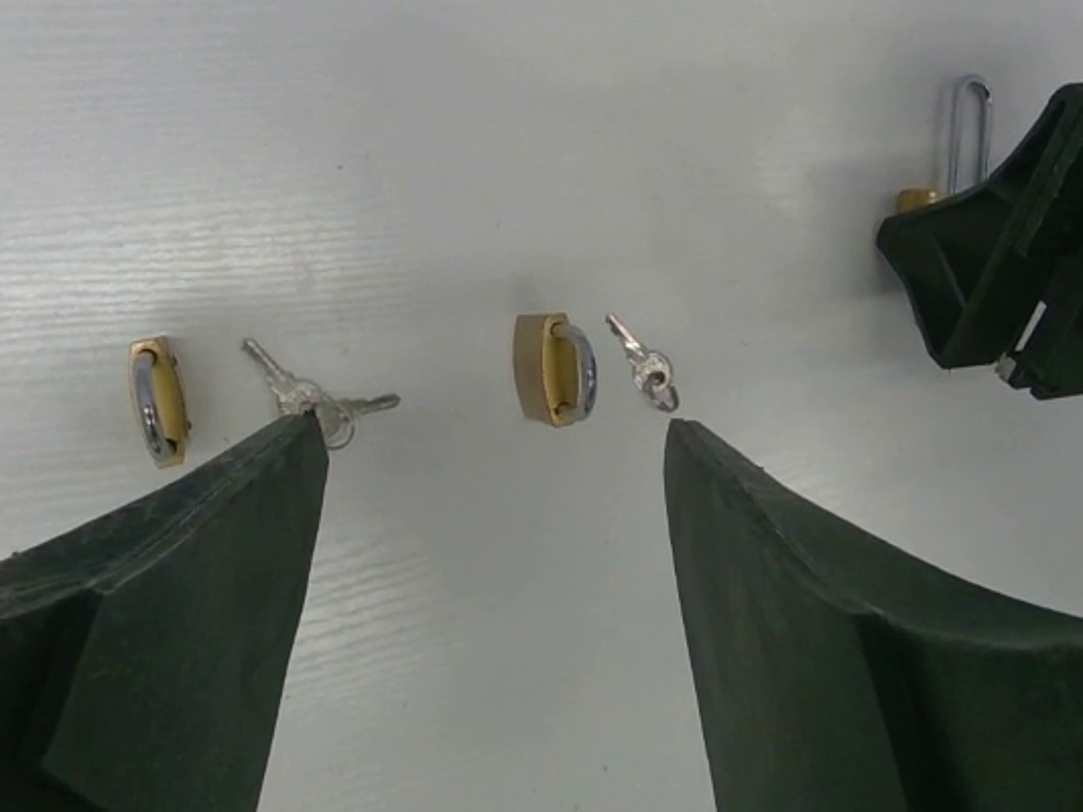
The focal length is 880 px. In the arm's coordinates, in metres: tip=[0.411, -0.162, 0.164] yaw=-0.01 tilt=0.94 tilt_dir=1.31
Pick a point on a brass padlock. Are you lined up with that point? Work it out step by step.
Brass padlock: at (551, 344)
Where the gripper would land if lowered straight down: (366, 387)
Offset right in the image ≈ 0.057 m
Offset up in the image ≈ 0.015 m
Image right, in the arm's axes = (cos(yaw), sin(yaw)) = (cos(-0.01), sin(-0.01)) = (1.000, -0.010)
Image up, in the arm's axes = (-sin(yaw), cos(yaw)) = (0.010, 1.000)
Move = offset right * image right + offset up * image up = 0.057 * (1.000, -0.010) + 0.015 * (0.010, 1.000) = (0.057, 0.014) m
Target = tip + move = (0.411, -0.162) + (0.057, 0.014) = (0.468, -0.148) m
Distance to move = sqrt(0.057^2 + 0.014^2) = 0.059 m
Lined up (within 0.02 m)? 0.059 >= 0.02, so no
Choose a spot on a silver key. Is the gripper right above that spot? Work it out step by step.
Silver key: at (653, 370)
Where the gripper would land if lowered straight down: (366, 387)
Offset right in the image ≈ 0.106 m
Offset up in the image ≈ 0.005 m
Image right, in the arm's axes = (cos(yaw), sin(yaw)) = (cos(-0.01), sin(-0.01)) = (1.000, -0.010)
Image up, in the arm's axes = (-sin(yaw), cos(yaw)) = (0.010, 1.000)
Move = offset right * image right + offset up * image up = 0.106 * (1.000, -0.010) + 0.005 * (0.010, 1.000) = (0.106, 0.004) m
Target = tip + move = (0.411, -0.162) + (0.106, 0.004) = (0.517, -0.158) m
Distance to move = sqrt(0.106^2 + 0.004^2) = 0.106 m
Lined up (within 0.02 m)? 0.106 >= 0.02, so no
